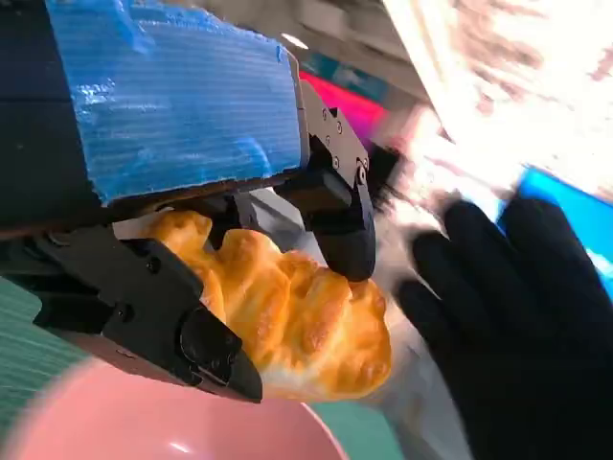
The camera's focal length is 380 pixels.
From where the picture was taken, the spot at (160,436) is about 11 inches away.
The Euclidean distance from the spot at (311,423) to the spot at (80,391) measures 6 inches.
The spot at (190,392) and the spot at (24,373) are 6 inches apart.
